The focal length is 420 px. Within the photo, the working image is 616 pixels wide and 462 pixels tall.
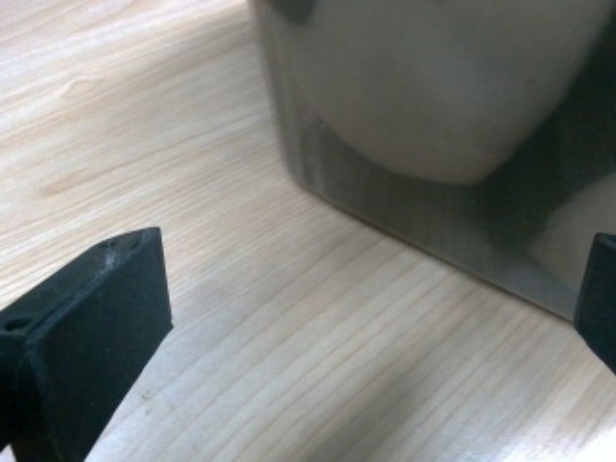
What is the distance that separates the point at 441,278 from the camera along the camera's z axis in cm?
16.5

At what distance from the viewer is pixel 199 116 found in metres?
0.213

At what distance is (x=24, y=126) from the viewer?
0.685 feet

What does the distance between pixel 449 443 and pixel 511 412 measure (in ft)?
0.081

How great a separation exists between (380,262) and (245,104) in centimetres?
11.1

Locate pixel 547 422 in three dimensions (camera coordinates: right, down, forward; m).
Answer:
(0.081, 0.065, 0.136)

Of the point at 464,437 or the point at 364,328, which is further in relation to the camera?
the point at 364,328

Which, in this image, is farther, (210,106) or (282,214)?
(210,106)

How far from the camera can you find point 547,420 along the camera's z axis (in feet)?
0.445

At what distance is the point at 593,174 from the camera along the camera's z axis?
0.286 ft

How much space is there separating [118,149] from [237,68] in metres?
0.079

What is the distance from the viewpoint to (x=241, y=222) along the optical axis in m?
0.179

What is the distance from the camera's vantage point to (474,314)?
15.6 cm

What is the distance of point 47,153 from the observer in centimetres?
20.0

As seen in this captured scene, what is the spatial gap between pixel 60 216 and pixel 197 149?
0.211 feet

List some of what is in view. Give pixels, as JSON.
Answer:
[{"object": "container", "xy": [462, 145]}]

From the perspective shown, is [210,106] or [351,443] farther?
[210,106]

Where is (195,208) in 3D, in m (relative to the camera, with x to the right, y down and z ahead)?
(-0.048, -0.010, 0.183)
